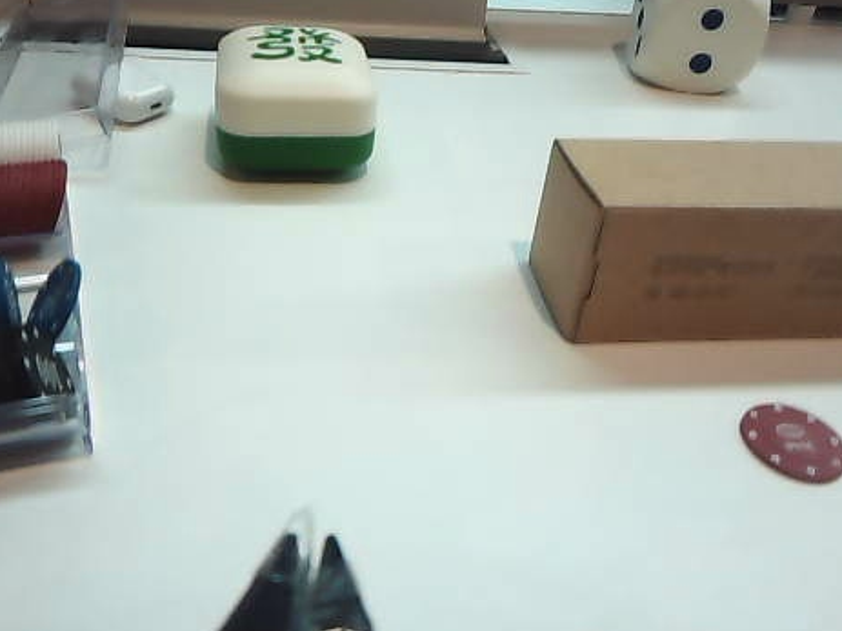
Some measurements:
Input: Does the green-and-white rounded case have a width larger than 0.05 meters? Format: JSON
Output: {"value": true}
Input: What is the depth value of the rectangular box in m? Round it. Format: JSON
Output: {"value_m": 0.34}
